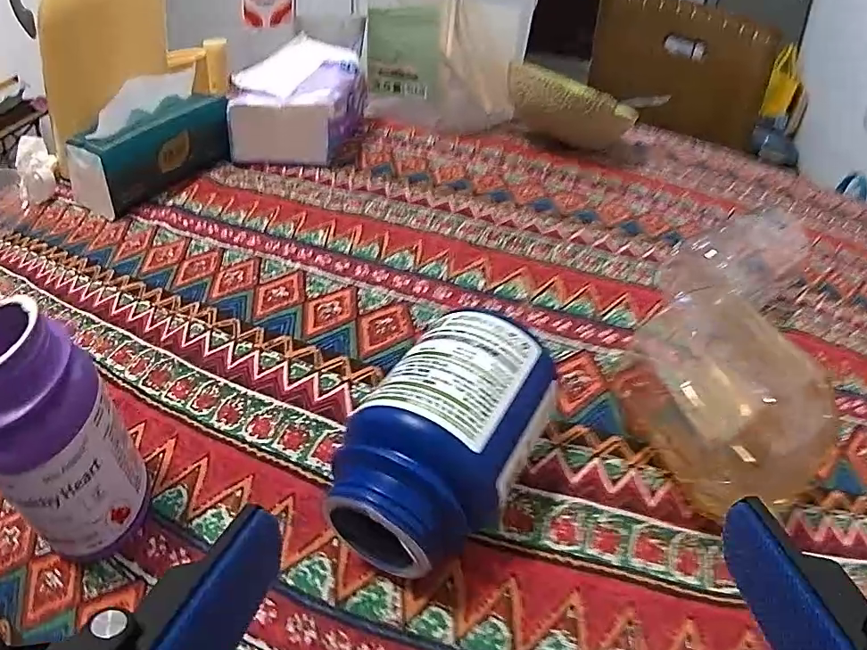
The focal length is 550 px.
Operator: Quick question, how long is the blue jar seen at 429,458?
Robot: 10.3 centimeters
Operator: Can the hand, opened 4.6 centimeters, get around the blue jar seen at 429,458?
Robot: Nope
Operator: How far is the blue jar seen at 429,458 from the purple bottle seen at 38,415?
Robot: 13.3 centimeters
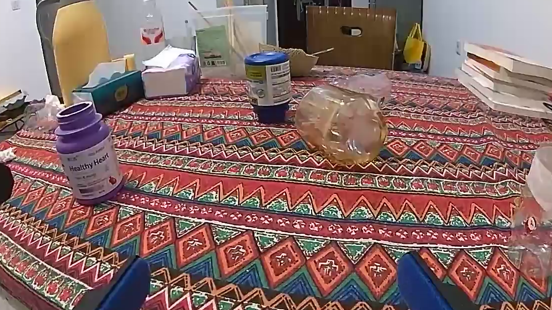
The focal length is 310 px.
Operator: Quick question, how long is the blue-lidded jar seen at 269,85?
Robot: 10.3 centimeters
Operator: Can the hand, opened 3 centimeters, get around the blue-lidded jar seen at 269,85?
Robot: Nope
Operator: How far is the blue-lidded jar seen at 269,85 from the purple bottle seen at 83,144?
Robot: 25.1 centimeters
